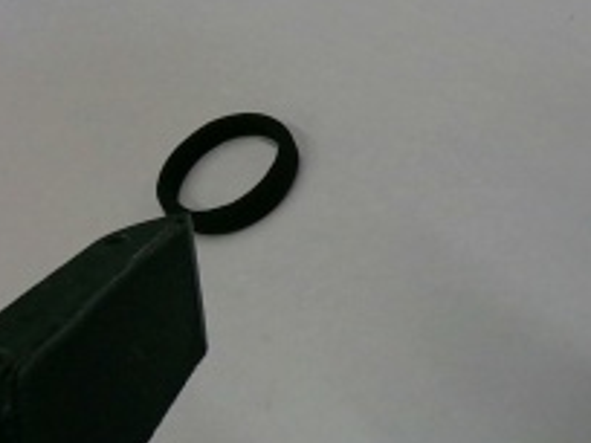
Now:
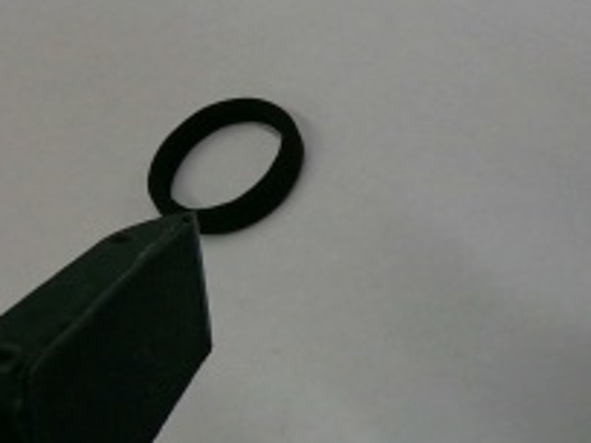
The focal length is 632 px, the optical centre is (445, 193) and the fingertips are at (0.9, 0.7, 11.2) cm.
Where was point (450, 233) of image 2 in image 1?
[431, 231]
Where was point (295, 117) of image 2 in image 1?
[292, 130]
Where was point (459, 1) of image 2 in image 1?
[448, 25]
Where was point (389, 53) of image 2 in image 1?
[381, 72]
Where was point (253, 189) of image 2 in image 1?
[249, 193]
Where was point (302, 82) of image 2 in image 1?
[300, 99]
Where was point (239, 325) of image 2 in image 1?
[232, 316]
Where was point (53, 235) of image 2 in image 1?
[70, 238]
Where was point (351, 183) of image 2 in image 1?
[342, 188]
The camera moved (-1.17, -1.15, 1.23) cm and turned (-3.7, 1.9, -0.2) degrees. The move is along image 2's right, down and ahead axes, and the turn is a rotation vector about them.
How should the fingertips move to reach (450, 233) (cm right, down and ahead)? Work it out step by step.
In image 1: (431, 231)
Lens distortion: small
Corrected for the turn = (431, 231) rotated by (3.7, -1.9, 0.2) degrees = (410, 190)
Parallax in y = 190 − 233 = -43 px
Pixels from centre = 190 − 193 = -3 px
Depth = (focal length × move down − pixels from centre × move ahead) ÷ parallax = (632 × (-1.15) − (-3) × 1.23) ÷ (-43) = (-726.8 − (-3.69)) ÷ (-43) = -723.11 ÷ (-43) = 16.8 cm
Right of the camera = (x − centre x) × depth ÷ focal length = (450 − 445) × 16.8 ÷ 632 = 0.1 cm
Down from the camera = (y − centre y) × depth ÷ focal length = (233 − 193) × 16.8 ÷ 632 = 1.1 cm
Offset = (right, down, depth) − fingertips = (0.1, 1.1, 16.8) − (0.9, 0.7, 11.2) = (-0.8, 0.4, 5.6) cm
Would closing now pinch that exact spot? no
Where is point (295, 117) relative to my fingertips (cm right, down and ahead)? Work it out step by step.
In image 1: (292, 130)
Lens distortion: small
Corrected for the turn = (292, 130) rotated by (3.7, -1.9, 0.2) degrees = (268, 87)
Parallax in y = 87 − 117 = -30 px
Pixels from centre = 87 − 193 = -106 px
Depth = (focal length × move down − pixels from centre × move ahead) ÷ parallax = (632 × (-1.15) − (-106) × 1.23) ÷ (-30) = (-726.8 − (-130.38)) ÷ (-30) = -596.42 ÷ (-30) = 19.9 cm
Right of the camera = (x − centre x) × depth ÷ focal length = (295 − 445) × 19.9 ÷ 632 = -4.7 cm
Down from the camera = (y − centre y) × depth ÷ focal length = (117 − 193) × 19.9 ÷ 632 = -2.4 cm
Offset = (right, down, depth) − fingertips = (-4.7, -2.4, 19.9) − (0.9, 0.7, 11.2) = (-5.6, -3.1, 8.7) cm
Would closing now pinch that exact spot? no
